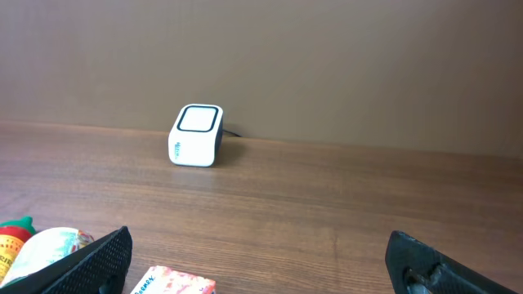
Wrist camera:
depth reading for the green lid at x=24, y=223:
309 mm
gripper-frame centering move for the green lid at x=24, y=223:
left 277 mm, then down 140 mm
